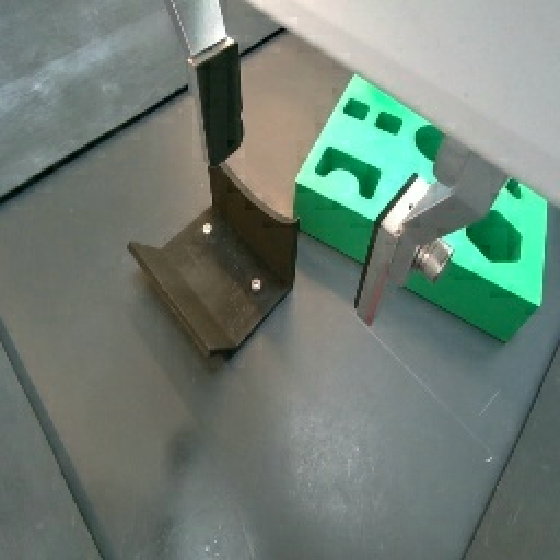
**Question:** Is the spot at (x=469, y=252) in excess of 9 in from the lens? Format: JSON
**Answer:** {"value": true}

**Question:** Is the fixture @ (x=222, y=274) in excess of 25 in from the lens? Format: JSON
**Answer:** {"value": false}

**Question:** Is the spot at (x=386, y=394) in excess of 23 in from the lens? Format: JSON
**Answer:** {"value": false}

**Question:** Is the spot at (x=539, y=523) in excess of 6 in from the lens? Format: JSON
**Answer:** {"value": true}

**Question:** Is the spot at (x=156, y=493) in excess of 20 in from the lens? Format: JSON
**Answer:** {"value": false}

